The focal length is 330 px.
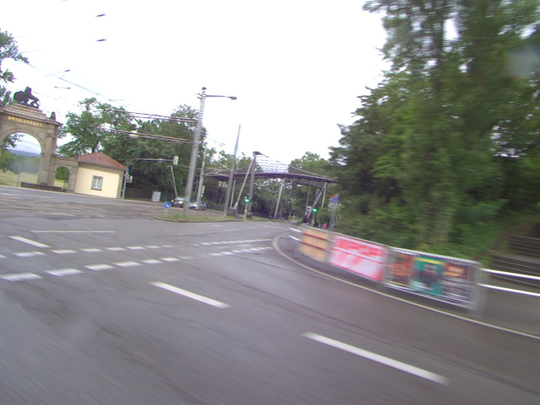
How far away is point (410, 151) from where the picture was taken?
44.3 ft

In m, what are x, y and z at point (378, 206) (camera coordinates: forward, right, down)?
(18.45, 6.01, 0.23)

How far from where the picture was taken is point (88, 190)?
43748 mm

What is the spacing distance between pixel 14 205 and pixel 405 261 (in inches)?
699

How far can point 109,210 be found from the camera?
22.0 meters

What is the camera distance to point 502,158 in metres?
19.1

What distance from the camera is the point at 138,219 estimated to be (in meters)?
18.7

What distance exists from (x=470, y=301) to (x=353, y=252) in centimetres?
305

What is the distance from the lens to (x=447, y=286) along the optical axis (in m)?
7.16

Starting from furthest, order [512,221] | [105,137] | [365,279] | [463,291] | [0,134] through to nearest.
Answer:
[105,137] → [0,134] → [512,221] → [365,279] → [463,291]

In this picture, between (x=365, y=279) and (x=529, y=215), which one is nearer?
(x=365, y=279)

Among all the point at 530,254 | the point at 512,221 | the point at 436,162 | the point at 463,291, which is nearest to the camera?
the point at 463,291

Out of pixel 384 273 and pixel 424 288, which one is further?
pixel 384 273

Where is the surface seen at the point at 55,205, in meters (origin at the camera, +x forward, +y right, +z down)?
(19.12, -12.29, 0.19)

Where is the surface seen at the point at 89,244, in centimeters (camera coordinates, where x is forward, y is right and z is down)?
(878, -477, 108)

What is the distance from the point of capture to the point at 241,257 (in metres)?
10.4

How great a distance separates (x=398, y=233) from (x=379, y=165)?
3.96 metres

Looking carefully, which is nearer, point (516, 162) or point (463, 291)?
point (463, 291)

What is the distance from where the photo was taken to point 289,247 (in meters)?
14.6

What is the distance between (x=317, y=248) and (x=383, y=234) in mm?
7449

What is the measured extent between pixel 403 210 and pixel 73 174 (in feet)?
130

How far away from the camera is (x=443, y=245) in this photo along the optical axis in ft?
43.0

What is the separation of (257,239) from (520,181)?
579 inches
